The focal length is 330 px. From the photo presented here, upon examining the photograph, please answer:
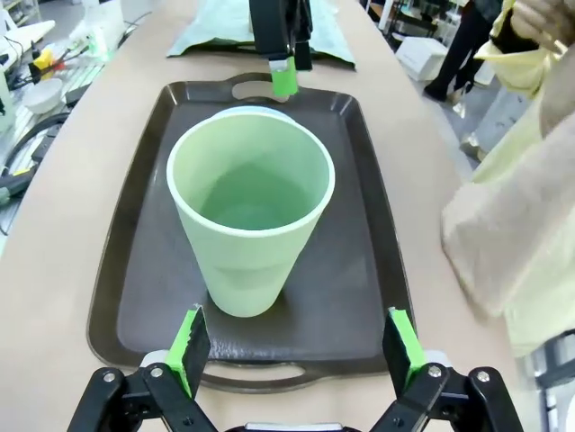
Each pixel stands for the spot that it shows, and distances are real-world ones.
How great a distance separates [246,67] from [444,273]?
44.7 centimetres

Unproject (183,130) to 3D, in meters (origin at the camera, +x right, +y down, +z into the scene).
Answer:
(-0.136, -0.111, 0.402)

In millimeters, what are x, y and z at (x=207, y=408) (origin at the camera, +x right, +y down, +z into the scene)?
(-65, 155, 227)

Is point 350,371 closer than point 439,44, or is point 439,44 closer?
point 350,371

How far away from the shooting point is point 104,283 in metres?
0.257

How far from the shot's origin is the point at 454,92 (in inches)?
86.97

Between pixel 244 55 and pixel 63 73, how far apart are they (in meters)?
0.604

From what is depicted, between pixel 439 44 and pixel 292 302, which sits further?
pixel 439 44

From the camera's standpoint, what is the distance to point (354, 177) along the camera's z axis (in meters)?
0.389

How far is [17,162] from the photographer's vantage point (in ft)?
1.719

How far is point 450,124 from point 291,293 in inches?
88.98

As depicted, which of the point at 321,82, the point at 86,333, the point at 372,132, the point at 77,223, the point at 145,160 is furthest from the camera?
the point at 321,82

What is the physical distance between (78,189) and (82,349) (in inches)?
7.58

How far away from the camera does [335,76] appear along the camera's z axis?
1.770ft

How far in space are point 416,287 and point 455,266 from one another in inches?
2.43

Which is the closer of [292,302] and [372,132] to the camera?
[292,302]

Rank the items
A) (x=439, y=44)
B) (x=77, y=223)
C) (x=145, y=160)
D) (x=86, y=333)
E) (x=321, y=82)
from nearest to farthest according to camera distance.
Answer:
1. (x=86, y=333)
2. (x=77, y=223)
3. (x=145, y=160)
4. (x=321, y=82)
5. (x=439, y=44)

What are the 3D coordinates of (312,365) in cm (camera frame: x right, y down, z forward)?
(2.1, 12.5, 25.3)

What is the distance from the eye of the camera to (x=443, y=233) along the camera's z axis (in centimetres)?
35.5

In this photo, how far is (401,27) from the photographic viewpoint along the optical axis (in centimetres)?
271.8

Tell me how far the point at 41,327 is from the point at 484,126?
2206 millimetres

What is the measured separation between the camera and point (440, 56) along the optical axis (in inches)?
88.33

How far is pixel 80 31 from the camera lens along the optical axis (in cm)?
70.7
